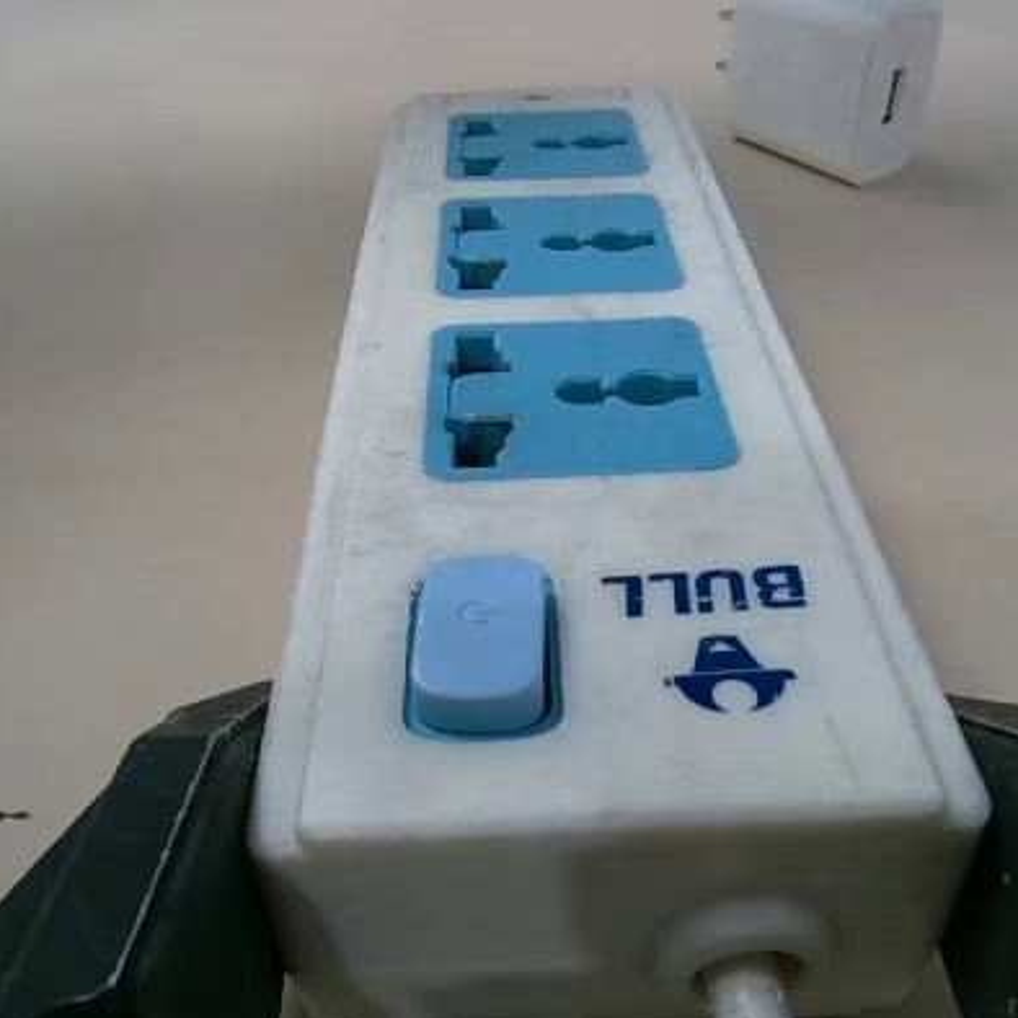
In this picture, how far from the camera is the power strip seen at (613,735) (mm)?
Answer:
77
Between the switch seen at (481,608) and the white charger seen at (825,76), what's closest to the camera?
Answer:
switch
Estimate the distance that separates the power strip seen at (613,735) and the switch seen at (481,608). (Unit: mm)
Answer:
15
